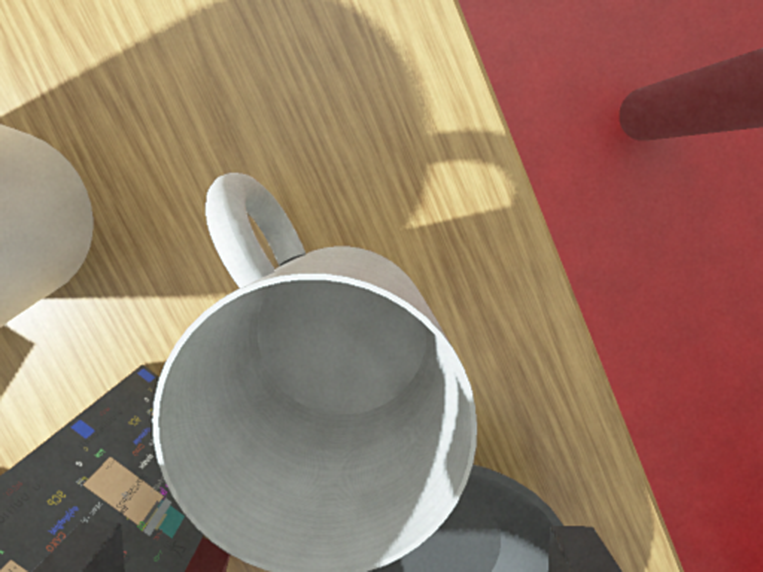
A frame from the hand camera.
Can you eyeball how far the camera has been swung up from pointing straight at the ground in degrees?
11
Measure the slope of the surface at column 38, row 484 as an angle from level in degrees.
90
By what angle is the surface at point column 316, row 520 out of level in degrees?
87
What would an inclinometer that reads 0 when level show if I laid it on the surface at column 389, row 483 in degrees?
87
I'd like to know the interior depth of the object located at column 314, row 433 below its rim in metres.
0.091
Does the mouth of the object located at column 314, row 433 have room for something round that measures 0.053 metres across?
yes
